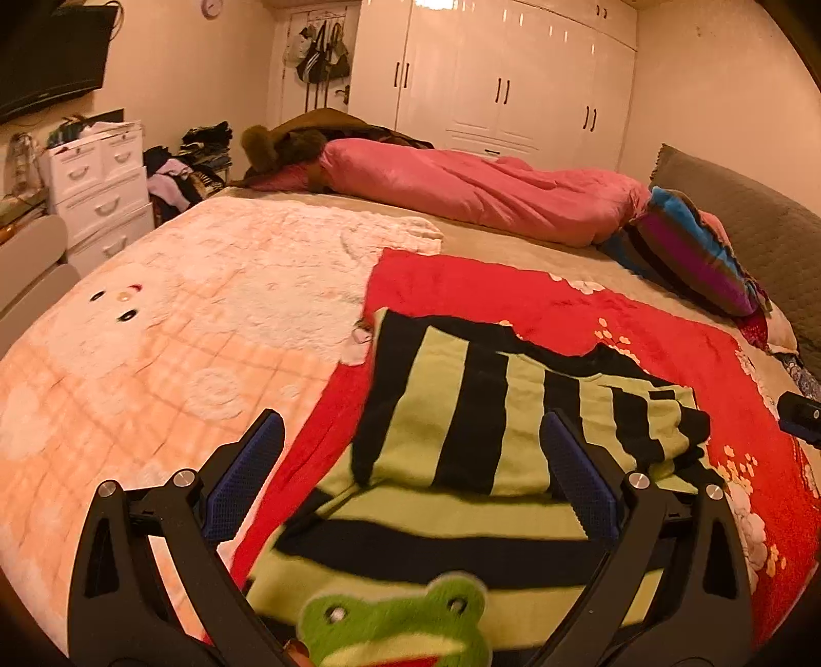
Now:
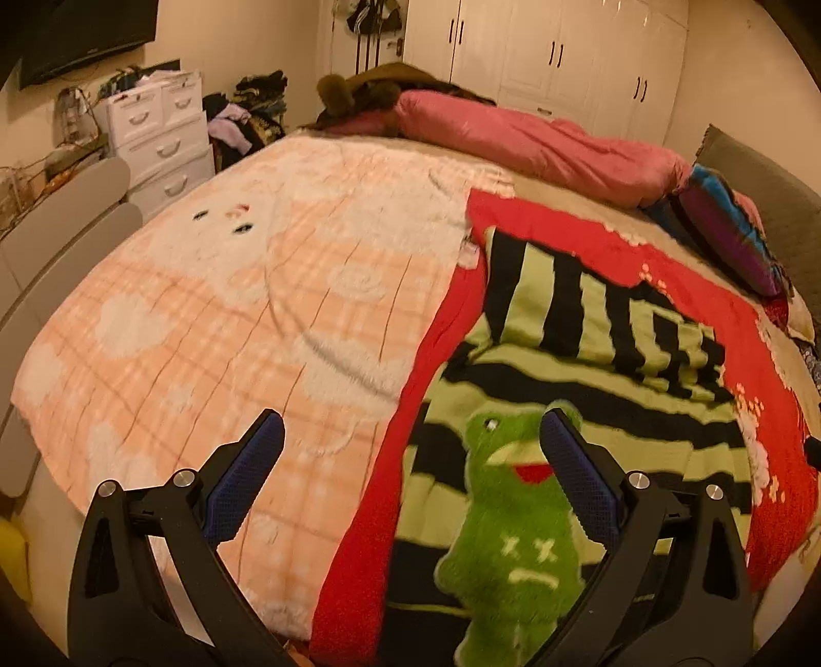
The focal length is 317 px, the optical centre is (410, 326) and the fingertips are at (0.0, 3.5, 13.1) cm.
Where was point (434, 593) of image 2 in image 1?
out of view
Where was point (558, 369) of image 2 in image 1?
[459, 517]
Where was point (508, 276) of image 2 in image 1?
[389, 387]
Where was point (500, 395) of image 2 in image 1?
[355, 570]
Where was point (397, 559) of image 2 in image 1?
out of view
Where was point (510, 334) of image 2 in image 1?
[386, 474]
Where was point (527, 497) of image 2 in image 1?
out of view
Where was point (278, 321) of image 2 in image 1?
[130, 442]
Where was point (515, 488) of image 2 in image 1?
out of view
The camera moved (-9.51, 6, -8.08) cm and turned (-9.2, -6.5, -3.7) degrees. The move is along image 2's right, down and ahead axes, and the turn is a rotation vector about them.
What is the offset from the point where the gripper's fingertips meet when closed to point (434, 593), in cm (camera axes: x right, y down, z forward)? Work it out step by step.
In image 1: out of view, so can't triangulate
Depth ≈ 13.0 cm
Right of the camera ≈ 1.3 cm
Down from the camera ≈ 14.9 cm
Offset = (right, down, depth) - fingertips = (1.3, 14.9, 13.0) - (0.0, 3.5, 13.1) = (1.3, 11.4, -0.1) cm
If I closed now, would that point be between the fingertips? no
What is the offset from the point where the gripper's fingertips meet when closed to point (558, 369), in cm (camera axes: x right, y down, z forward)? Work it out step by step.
In image 1: (459, 517)
Lens distortion: too large to triangulate
Depth ≈ 28.0 cm
Right of the camera ≈ 14.3 cm
Down from the camera ≈ 4.1 cm
Offset = (right, down, depth) - fingertips = (14.3, 4.1, 28.0) - (0.0, 3.5, 13.1) = (14.3, 0.6, 14.9) cm
If I closed now, would that point be between the fingertips? no
